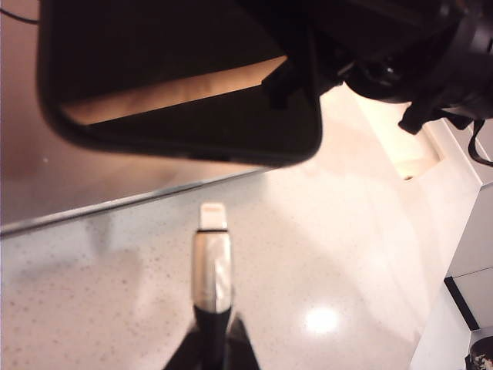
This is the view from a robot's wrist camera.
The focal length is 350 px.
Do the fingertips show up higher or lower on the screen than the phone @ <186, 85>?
In the photo, the fingertips appear lower than the phone @ <186, 85>.

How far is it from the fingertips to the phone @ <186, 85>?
The gap is 0.066 m.

